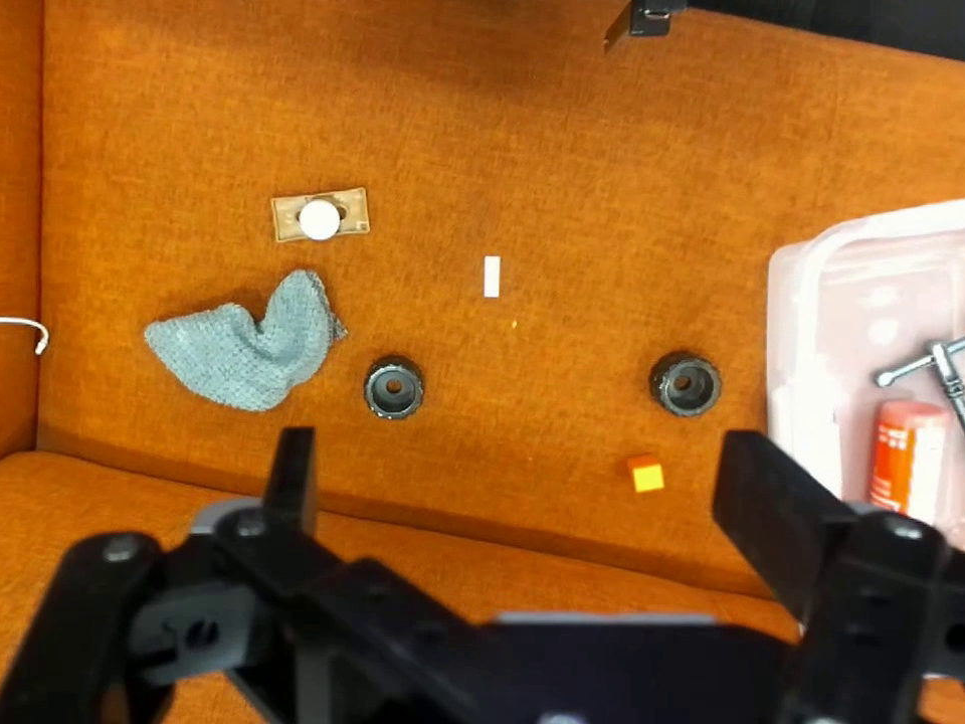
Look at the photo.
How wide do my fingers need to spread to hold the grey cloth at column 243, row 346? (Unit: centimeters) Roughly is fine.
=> approximately 11 centimeters
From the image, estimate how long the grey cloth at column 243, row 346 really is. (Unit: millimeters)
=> approximately 164 millimeters
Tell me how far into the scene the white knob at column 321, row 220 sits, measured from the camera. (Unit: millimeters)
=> approximately 706 millimeters
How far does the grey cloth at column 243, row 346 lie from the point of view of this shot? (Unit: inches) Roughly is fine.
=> approximately 27 inches
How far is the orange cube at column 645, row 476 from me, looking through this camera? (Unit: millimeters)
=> approximately 724 millimeters
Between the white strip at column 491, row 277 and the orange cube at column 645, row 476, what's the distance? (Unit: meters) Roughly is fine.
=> approximately 0.25 meters
